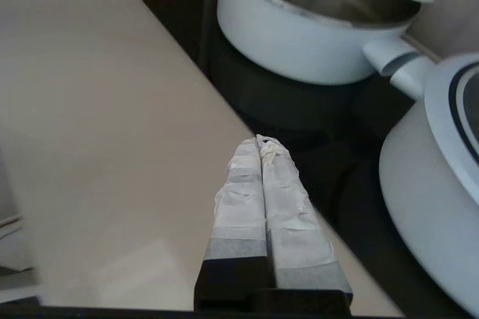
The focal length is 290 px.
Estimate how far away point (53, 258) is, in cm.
25.5
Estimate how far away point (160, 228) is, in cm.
28.7
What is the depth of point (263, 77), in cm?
45.0
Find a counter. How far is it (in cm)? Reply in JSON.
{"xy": [98, 133], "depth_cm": 33.9}
